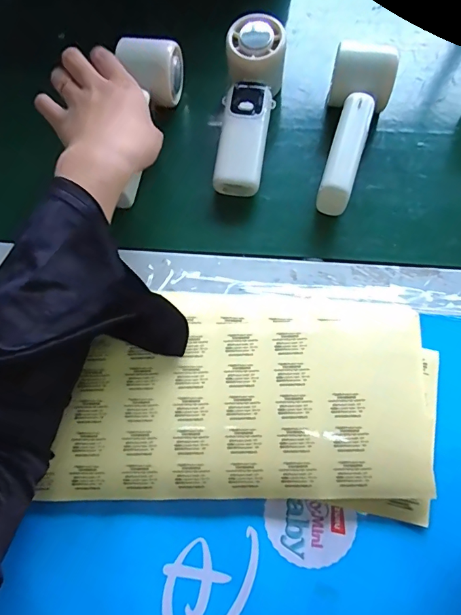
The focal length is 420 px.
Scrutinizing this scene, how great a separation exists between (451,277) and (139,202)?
29.6cm

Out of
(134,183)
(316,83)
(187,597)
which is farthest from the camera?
(316,83)

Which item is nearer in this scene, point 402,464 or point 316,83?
point 402,464

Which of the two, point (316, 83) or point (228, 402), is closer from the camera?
point (228, 402)

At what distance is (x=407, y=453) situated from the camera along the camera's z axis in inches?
11.42

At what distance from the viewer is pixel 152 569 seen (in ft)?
0.941

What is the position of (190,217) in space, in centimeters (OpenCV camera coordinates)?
(-3.8, -8.5, 40.4)

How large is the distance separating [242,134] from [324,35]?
186 mm

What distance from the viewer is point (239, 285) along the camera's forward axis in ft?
1.183

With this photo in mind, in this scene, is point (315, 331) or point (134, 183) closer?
point (315, 331)

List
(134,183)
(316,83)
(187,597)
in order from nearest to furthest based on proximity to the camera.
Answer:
1. (187,597)
2. (134,183)
3. (316,83)

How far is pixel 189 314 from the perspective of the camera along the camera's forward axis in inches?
12.73

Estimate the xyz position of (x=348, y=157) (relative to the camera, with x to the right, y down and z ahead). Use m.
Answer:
(0.102, -0.129, 0.367)

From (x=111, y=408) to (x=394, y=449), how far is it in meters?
0.201

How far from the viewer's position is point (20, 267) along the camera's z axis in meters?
0.264

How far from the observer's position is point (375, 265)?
0.369 metres

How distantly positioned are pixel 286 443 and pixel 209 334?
0.313ft

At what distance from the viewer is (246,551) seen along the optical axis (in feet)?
0.938

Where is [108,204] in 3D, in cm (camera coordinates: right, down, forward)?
(-8.7, -7.3, 30.2)

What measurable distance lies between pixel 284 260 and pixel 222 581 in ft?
0.822

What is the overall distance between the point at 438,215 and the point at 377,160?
0.259 feet

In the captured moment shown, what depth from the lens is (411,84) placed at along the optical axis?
0.441 metres

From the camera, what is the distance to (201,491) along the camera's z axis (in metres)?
0.290
